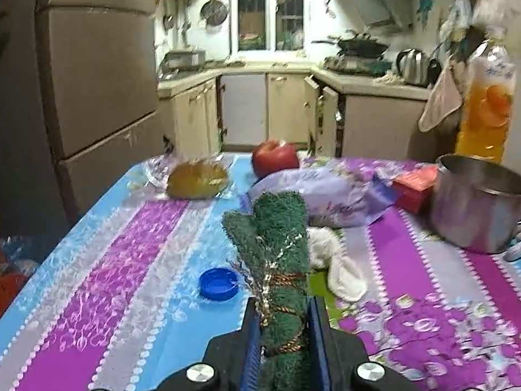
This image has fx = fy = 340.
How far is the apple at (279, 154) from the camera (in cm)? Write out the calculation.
Actual span ~ 7.1 cm
Edges: (252, 163), (295, 150)
Span in pixels = sqrt((295 - 252)**2 + (163 - 150)**2) = 45 px
Distance = focal length * actual span / span in pixels = 340 * 7.1 / 45 = 53.6 cm
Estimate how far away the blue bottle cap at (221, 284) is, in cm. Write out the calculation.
Actual span ~ 4.0 cm
Edges: (199, 284), (238, 284)
Span in pixels = 238 - 199 = 39 px
Distance = focal length * actual span / span in pixels = 340 * 4.0 / 39 = 34.9 cm
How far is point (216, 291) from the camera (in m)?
0.325
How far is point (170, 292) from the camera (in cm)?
32.0
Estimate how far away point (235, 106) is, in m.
2.827
